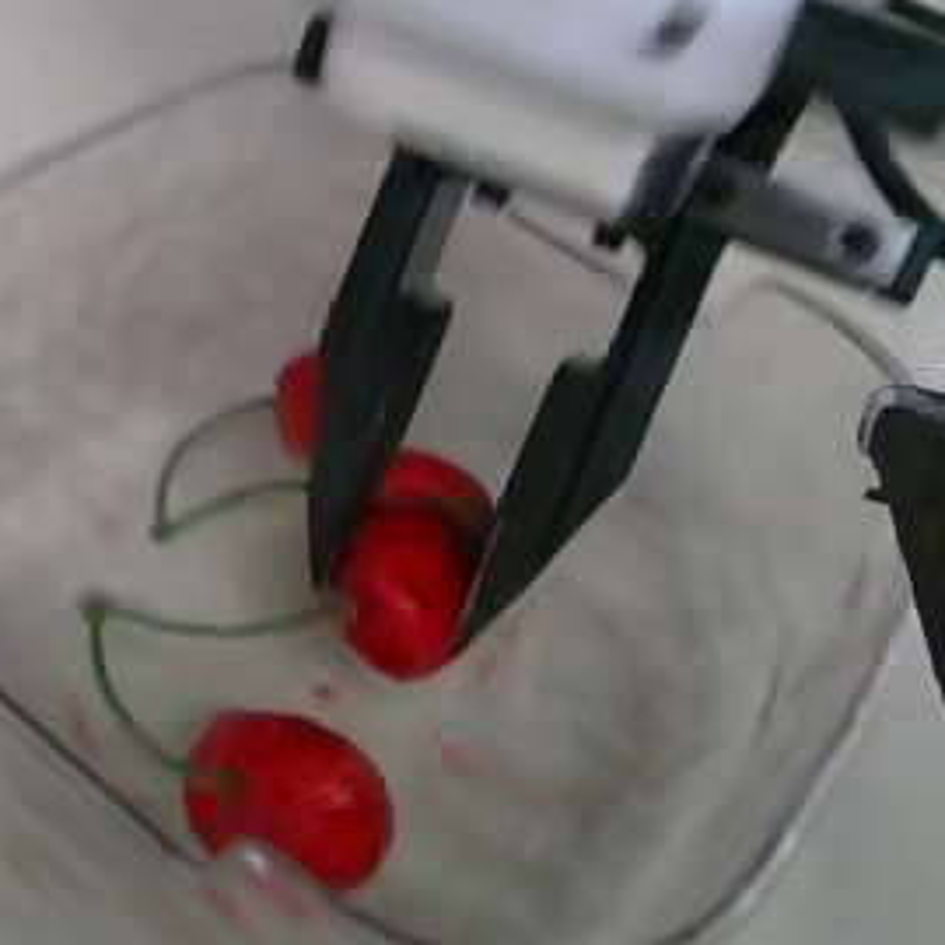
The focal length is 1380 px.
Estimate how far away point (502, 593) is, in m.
0.236
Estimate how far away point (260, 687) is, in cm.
24.9
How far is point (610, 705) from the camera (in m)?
0.261
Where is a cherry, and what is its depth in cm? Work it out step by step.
Pixel: (278, 782)
Endpoints: (189, 765), (394, 827)
Apparent size = √((394 − 189)² + (827 − 765)²) = 214 px
True size ≈ 3.3 cm
Distance from the camera = focal length × true size / apparent size = 1380 × 3.3 / 214 = 21.3 cm
